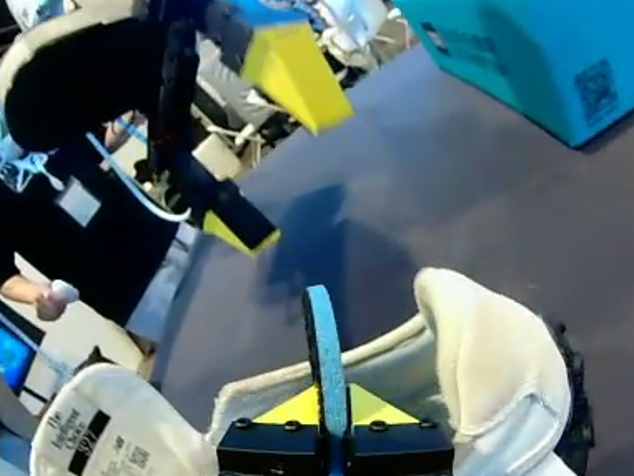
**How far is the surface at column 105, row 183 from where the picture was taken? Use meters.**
around 0.792 meters

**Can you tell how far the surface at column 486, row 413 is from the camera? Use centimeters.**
around 7.7 centimeters

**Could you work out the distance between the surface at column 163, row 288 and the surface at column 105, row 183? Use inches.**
around 12.6 inches

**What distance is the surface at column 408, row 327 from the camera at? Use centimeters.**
around 13.2 centimeters

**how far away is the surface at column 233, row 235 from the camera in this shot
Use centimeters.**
around 18.0 centimeters

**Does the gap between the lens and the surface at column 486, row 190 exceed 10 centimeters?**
yep

